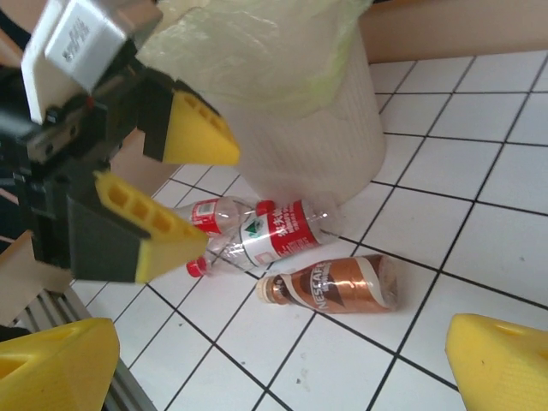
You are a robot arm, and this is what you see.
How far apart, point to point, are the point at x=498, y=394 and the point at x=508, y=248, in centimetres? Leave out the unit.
32.6
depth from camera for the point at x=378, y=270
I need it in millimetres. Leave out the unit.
319
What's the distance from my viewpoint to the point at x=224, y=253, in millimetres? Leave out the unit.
459
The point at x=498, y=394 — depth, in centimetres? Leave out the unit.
7.2
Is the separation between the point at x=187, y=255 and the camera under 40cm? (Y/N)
Y
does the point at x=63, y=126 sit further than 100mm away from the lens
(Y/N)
Y
